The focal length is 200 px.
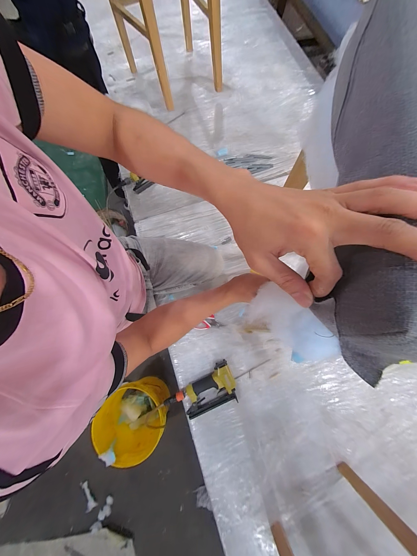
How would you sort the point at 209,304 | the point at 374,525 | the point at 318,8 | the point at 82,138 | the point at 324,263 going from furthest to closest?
the point at 318,8, the point at 374,525, the point at 209,304, the point at 82,138, the point at 324,263

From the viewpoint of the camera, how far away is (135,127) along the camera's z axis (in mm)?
257

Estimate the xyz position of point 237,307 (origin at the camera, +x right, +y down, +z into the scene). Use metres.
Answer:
(0.116, 0.121, 0.811)

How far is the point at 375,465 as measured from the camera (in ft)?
2.128

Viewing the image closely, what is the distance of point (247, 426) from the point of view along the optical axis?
0.692m

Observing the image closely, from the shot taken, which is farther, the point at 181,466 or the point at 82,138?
the point at 181,466

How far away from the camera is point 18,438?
0.547 ft

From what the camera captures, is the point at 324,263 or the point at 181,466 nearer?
the point at 324,263

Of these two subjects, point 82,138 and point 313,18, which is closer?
point 82,138

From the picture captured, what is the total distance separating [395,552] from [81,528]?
1517mm

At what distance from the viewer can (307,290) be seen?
0.604 feet

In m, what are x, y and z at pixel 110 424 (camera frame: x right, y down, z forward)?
(-0.511, 0.761, 1.042)

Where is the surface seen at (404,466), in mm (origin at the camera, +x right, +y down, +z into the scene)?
(634, 611, 649)

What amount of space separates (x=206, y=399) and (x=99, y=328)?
0.593 metres

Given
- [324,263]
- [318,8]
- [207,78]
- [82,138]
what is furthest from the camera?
[318,8]

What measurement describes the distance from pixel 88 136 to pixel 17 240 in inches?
6.19

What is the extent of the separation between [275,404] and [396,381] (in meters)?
0.441

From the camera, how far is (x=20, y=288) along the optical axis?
17.8cm

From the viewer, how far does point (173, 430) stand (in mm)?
1193

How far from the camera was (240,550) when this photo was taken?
2.020 feet

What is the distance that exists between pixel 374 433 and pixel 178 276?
0.846 metres

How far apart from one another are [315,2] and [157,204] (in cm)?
164.9

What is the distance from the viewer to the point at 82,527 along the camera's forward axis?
1135 mm
